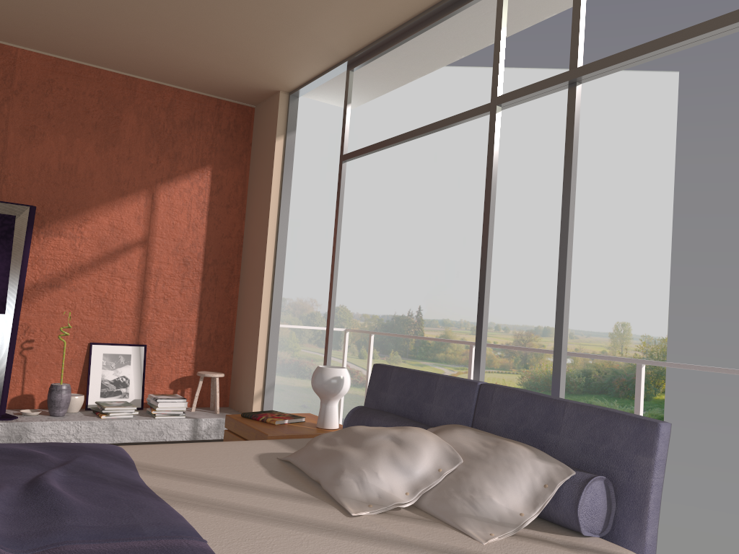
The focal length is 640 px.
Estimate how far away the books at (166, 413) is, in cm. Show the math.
Edges: (146, 410), (186, 410)
Actual size ≈ 33.5 cm
Apparent size = 186 − 146 = 40 px
Distance from the camera = focal length × actual size / apparent size = 640 × 33.5 / 40 = 536.0 cm
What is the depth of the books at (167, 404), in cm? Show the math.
Edges: (147, 402), (187, 404)
Actual size ≈ 33.6 cm
Apparent size = √((187 − 147)² + (404 − 402)²) = 40 px
Distance from the camera = focal length × actual size / apparent size = 640 × 33.6 / 40 = 537.6 cm
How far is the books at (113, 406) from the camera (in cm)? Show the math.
Edges: (98, 406), (134, 406)
Actual size ≈ 29.6 cm
Apparent size = 134 − 98 = 36 px
Distance from the camera = focal length × actual size / apparent size = 640 × 29.6 / 36 = 526.2 cm
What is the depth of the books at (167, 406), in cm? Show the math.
Edges: (147, 404), (186, 407)
Actual size ≈ 32.9 cm
Apparent size = √((186 − 147)² + (407 − 404)²) = 39 px
Distance from the camera = focal length × actual size / apparent size = 640 × 32.9 / 39 = 539.9 cm
